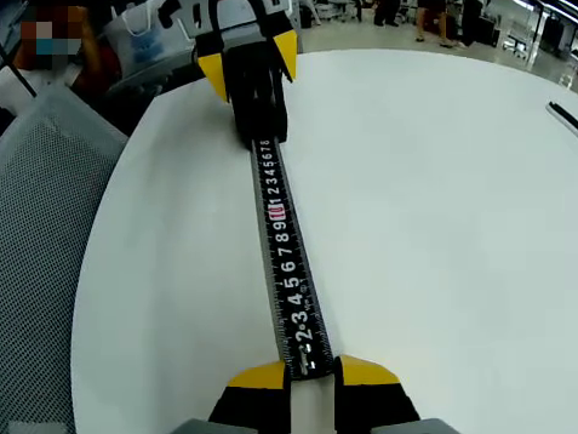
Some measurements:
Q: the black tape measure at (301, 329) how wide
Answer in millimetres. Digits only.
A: 23
